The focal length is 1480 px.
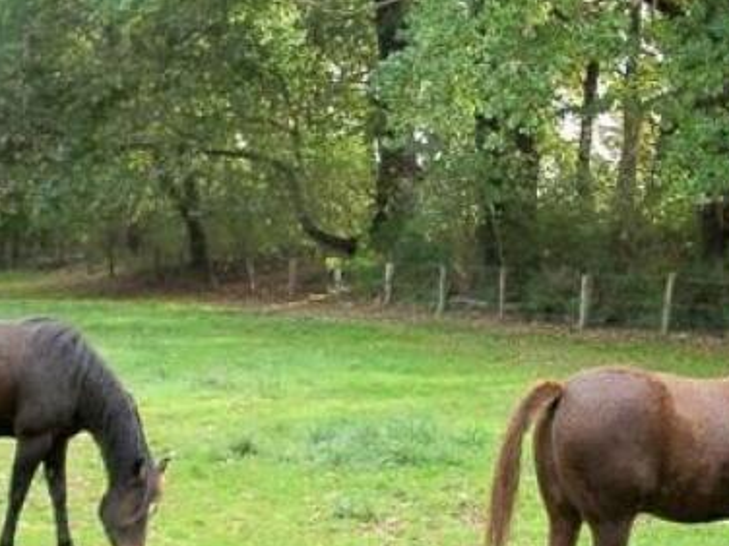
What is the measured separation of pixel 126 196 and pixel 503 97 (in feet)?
50.9

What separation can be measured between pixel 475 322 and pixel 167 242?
12724mm

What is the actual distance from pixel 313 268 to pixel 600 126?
9596mm

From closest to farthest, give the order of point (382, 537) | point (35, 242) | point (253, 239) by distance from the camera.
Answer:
point (382, 537) → point (253, 239) → point (35, 242)

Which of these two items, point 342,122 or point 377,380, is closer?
point 377,380

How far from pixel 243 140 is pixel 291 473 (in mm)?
23404

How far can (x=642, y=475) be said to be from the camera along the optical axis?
21.3 feet

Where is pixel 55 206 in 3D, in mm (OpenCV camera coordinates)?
(-7164, -1549, 34172)

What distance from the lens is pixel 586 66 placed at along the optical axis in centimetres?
2421

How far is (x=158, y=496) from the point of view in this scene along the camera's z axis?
8.84m

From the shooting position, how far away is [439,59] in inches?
809

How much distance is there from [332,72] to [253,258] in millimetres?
5586

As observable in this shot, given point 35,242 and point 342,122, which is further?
point 35,242

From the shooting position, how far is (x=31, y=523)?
1029cm

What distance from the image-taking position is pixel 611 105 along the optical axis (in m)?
24.4

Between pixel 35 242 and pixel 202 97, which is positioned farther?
pixel 35 242

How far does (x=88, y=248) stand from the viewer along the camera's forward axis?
138 ft

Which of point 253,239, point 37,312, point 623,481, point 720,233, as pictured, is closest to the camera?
point 623,481

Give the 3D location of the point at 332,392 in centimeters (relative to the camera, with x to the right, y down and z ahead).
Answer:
(-39, 143, 1775)

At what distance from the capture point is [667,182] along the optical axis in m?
21.6

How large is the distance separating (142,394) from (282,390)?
1680 millimetres

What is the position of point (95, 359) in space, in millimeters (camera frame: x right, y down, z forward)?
(-1660, 533, 9113)

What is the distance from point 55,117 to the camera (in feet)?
114
